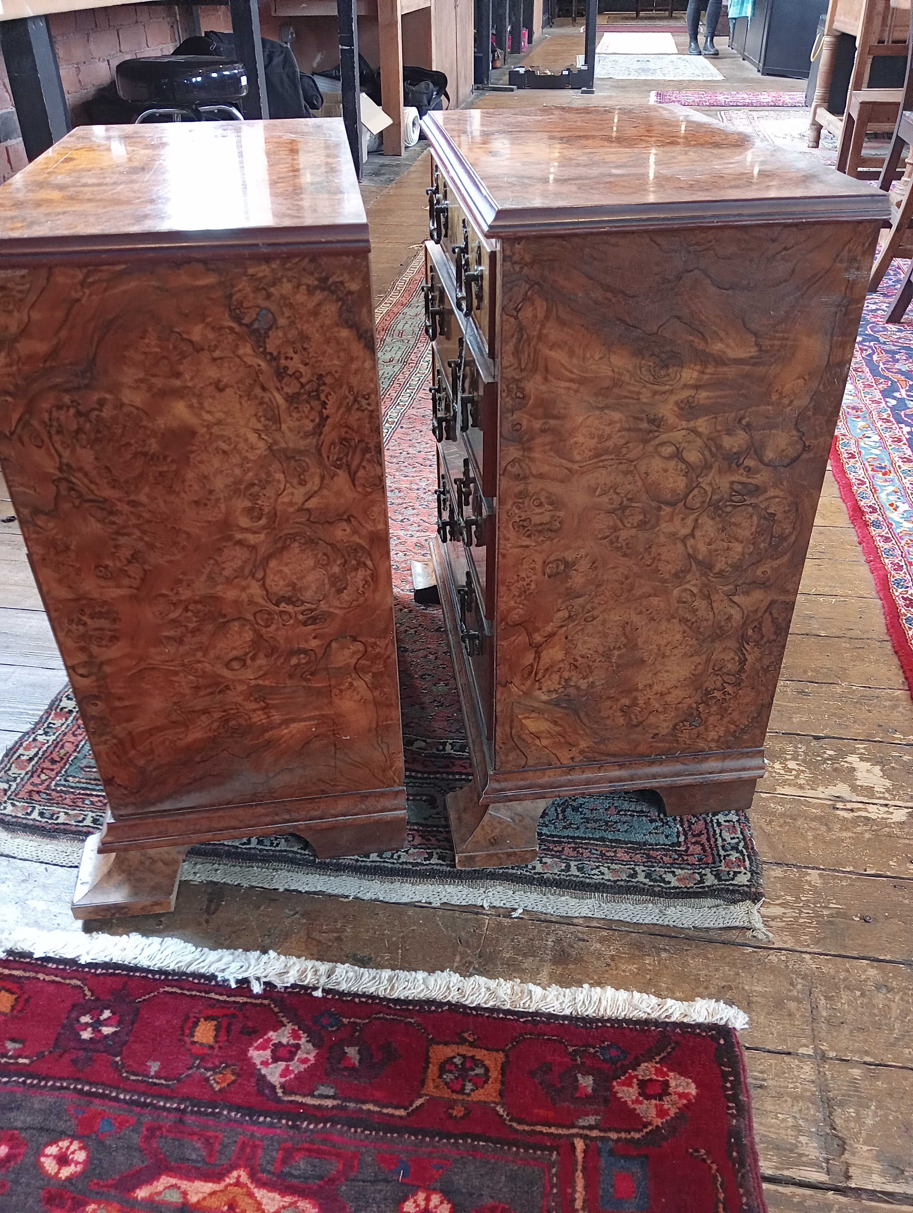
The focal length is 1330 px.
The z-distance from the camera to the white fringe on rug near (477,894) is 152.6 cm.
